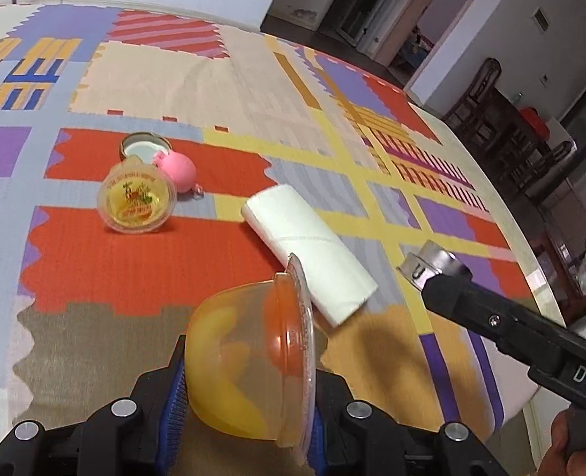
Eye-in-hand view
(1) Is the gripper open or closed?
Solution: The gripper looks open, with its dark parts spread apart at the edges of the view.
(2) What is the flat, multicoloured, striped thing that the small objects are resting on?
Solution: It looks like a patterned tablecloth covering a table.
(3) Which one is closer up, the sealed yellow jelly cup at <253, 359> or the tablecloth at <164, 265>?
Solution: The sealed yellow jelly cup
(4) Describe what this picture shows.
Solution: A close view from a gripper shows a striped, colourful tabletop holding a translucent yellow-orange cup, a white block-like object, a shiny silver item and a cluster of small round things, with black gripper parts at the edges.
